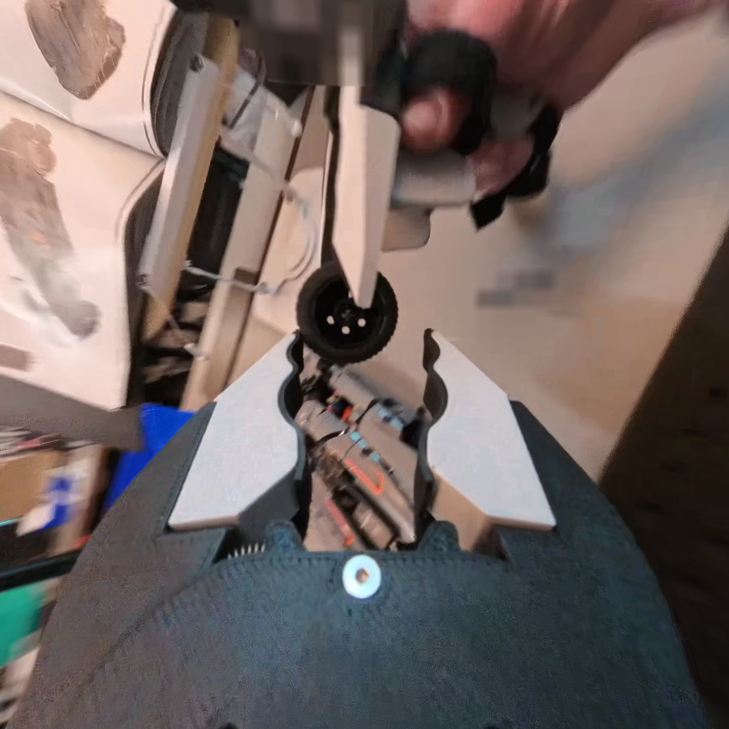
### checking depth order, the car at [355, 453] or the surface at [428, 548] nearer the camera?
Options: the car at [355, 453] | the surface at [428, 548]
the surface at [428, 548]

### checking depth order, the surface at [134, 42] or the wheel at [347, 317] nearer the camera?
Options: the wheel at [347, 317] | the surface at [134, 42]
the wheel at [347, 317]

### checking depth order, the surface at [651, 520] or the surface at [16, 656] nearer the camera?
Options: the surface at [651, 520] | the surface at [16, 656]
the surface at [651, 520]

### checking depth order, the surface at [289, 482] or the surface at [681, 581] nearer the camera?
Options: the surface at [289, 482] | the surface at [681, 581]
the surface at [289, 482]

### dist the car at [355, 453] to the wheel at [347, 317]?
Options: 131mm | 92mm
131mm

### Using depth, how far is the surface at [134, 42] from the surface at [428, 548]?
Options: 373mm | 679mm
373mm

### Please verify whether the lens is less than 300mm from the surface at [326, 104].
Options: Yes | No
Yes

